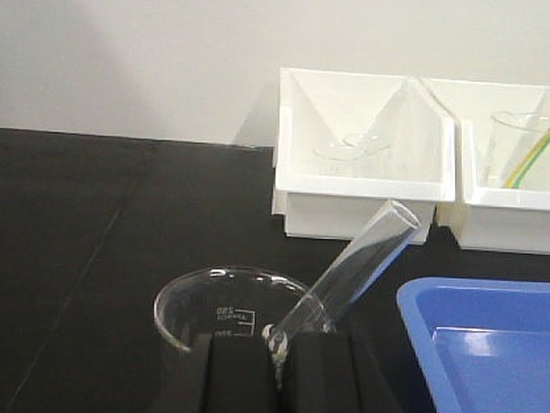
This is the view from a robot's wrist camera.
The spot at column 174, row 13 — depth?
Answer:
The spot at column 174, row 13 sits 77.5 cm from the camera.
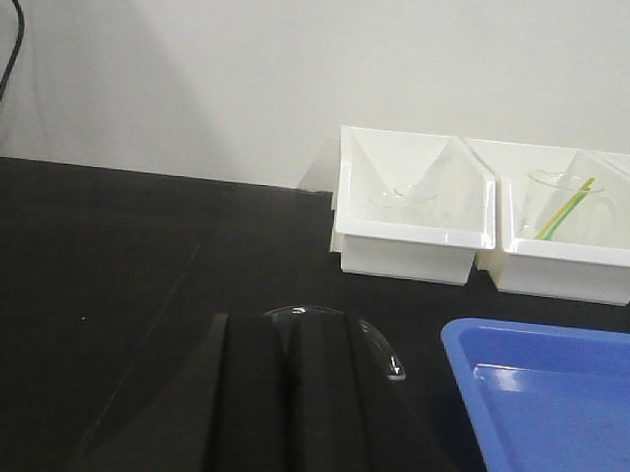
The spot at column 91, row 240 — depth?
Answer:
The spot at column 91, row 240 sits 59.6 cm from the camera.
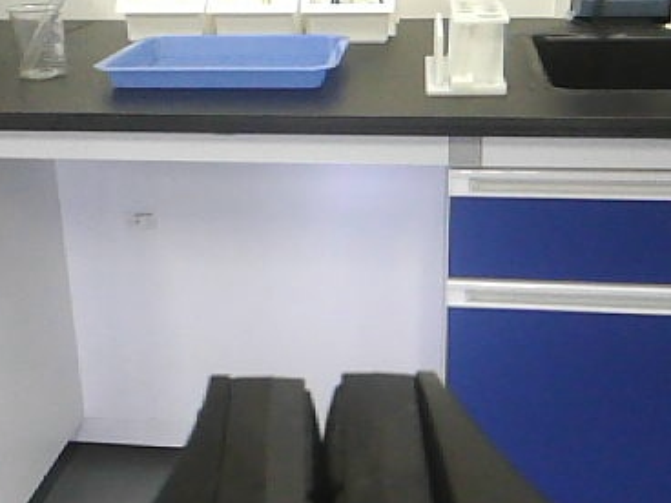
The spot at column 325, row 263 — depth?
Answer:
The spot at column 325, row 263 sits 154.5 cm from the camera.
